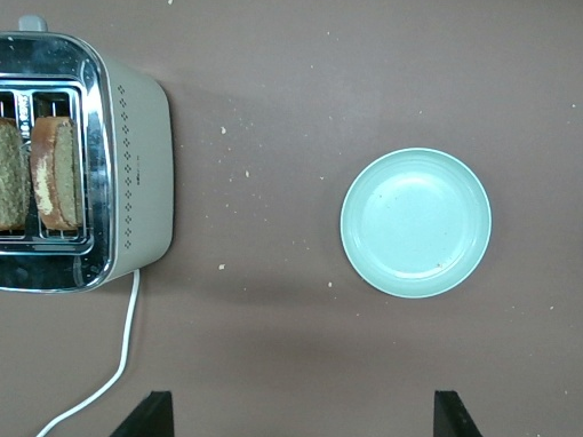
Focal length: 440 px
in-hand camera vertical offset from the gripper's centerline to the toaster at (x=28, y=73) - up: 7.4 inches
the toaster at (x=28, y=73) horizontal side vs hand - left
